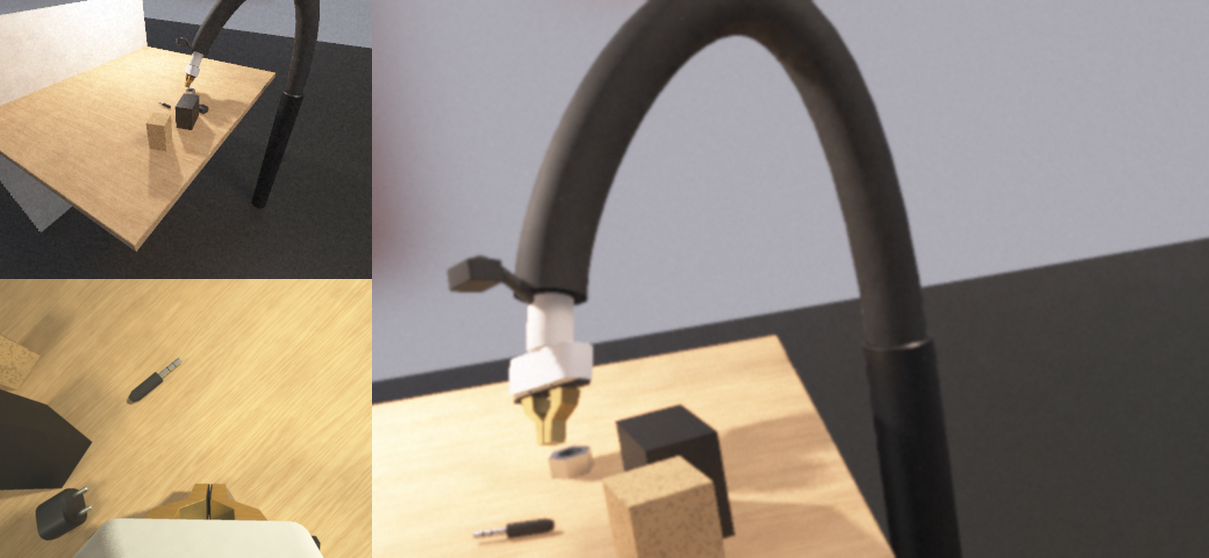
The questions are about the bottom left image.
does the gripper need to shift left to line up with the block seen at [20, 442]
Yes.

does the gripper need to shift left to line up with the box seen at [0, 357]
Yes.

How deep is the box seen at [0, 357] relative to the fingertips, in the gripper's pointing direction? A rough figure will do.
Roughly 13 centimeters.

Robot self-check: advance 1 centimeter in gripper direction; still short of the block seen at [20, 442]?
Yes.

